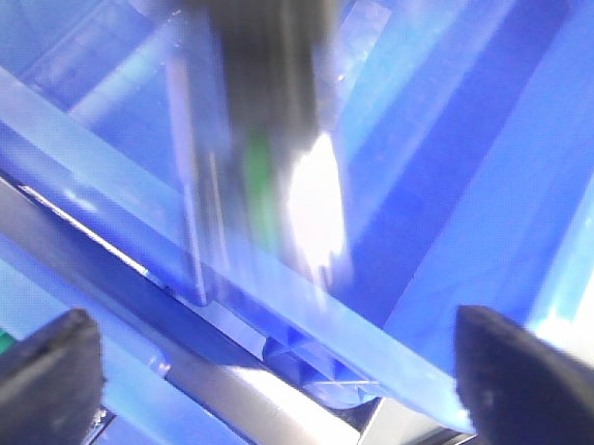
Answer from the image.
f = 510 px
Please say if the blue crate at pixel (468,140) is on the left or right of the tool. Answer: The answer is right.
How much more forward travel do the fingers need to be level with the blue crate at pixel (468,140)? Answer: Around 298mm forward.
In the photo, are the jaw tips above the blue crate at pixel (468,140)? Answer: No.
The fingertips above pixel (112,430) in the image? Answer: Yes.
